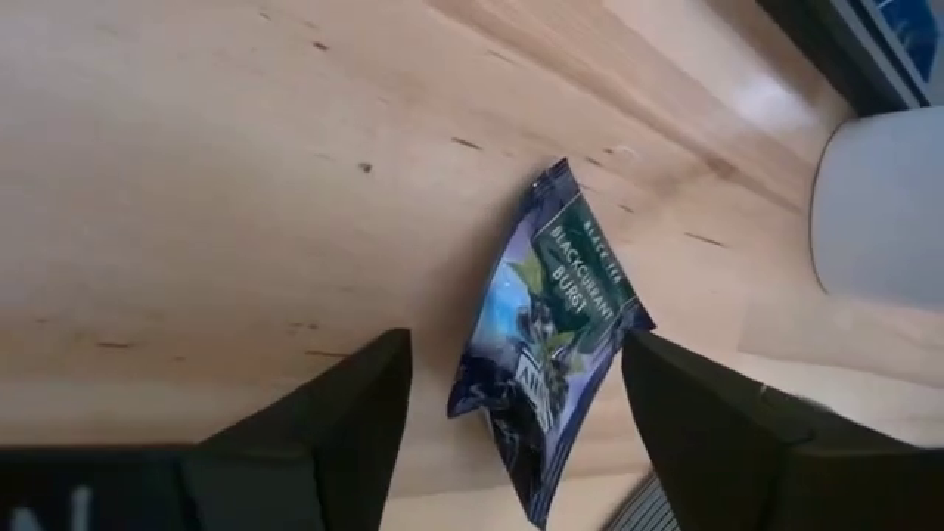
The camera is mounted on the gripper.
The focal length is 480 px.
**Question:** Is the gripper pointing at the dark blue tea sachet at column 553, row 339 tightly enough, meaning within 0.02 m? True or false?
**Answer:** true

